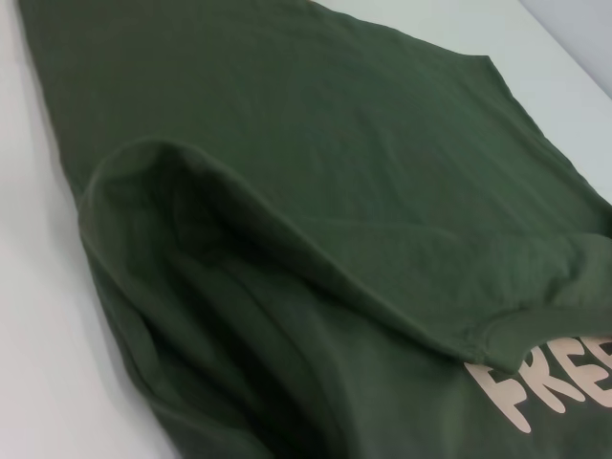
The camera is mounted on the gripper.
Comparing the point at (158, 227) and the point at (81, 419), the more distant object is the point at (158, 227).
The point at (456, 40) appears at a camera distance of 67.7 cm.
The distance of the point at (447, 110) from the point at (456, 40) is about 20.2 cm.
